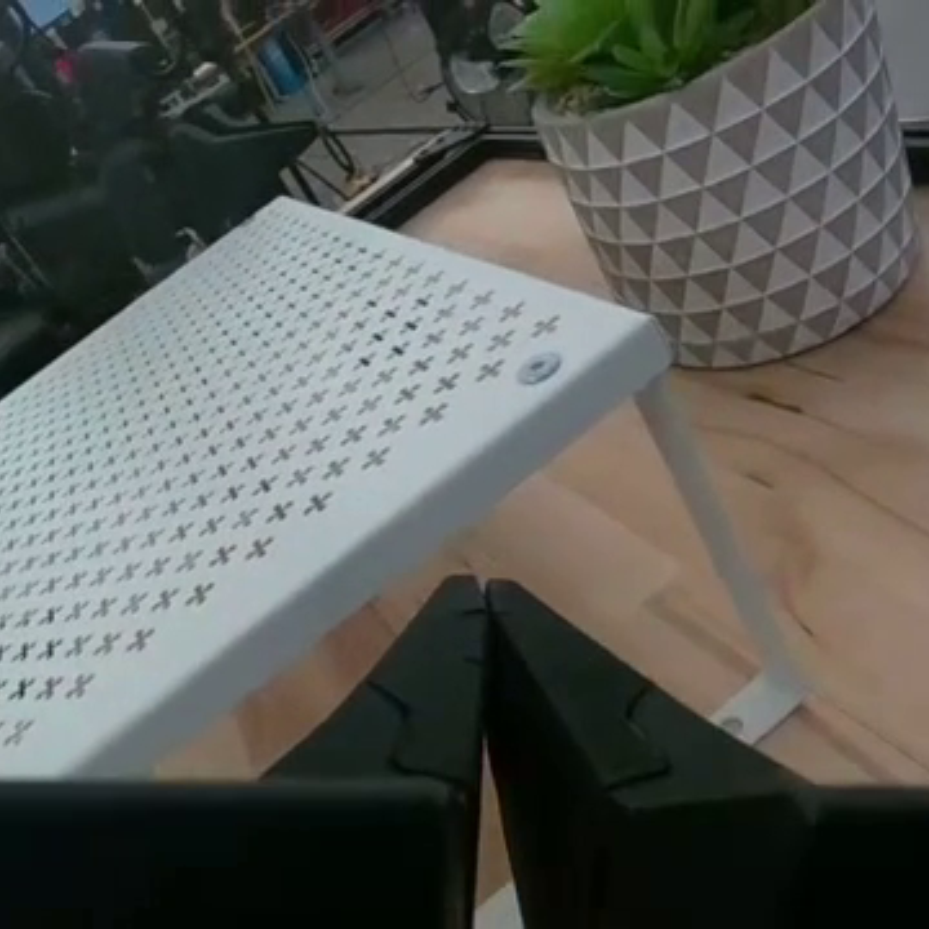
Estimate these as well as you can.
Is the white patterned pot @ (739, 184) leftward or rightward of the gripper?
Right

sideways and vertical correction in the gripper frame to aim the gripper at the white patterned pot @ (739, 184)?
Right 113mm, then up 46mm

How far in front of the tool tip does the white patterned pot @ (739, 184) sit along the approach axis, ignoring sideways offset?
About 231mm

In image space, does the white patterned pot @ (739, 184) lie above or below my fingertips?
Above

